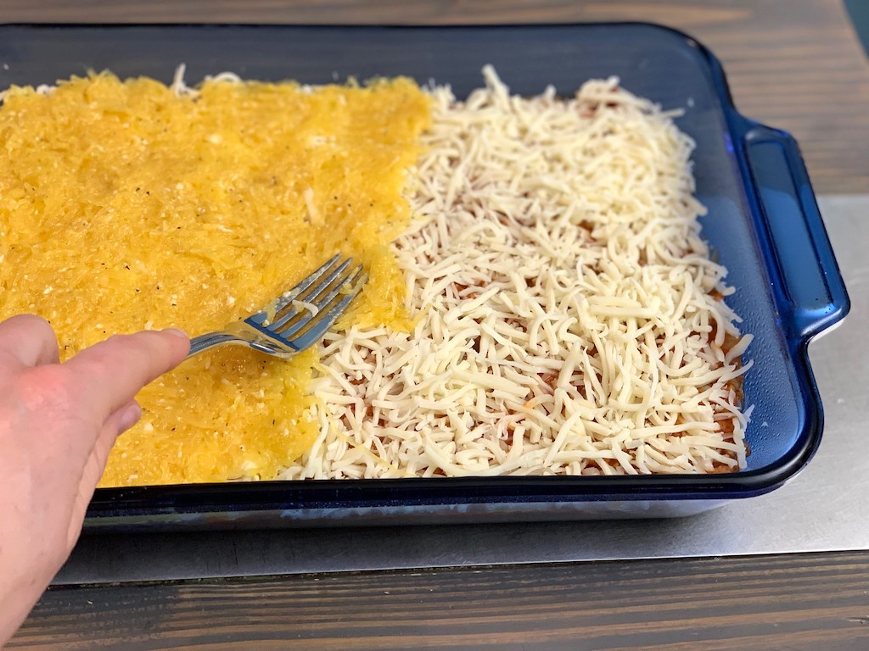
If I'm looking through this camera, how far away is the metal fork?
Around 0.468 m
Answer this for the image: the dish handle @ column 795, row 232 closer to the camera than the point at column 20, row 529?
No
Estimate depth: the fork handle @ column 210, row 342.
Around 0.432 m
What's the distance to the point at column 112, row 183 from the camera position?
Around 0.509 m
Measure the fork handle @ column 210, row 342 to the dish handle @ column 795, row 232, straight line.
Around 0.266 m
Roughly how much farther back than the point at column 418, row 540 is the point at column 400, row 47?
Around 0.122 m
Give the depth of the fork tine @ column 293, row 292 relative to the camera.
Around 0.477 m
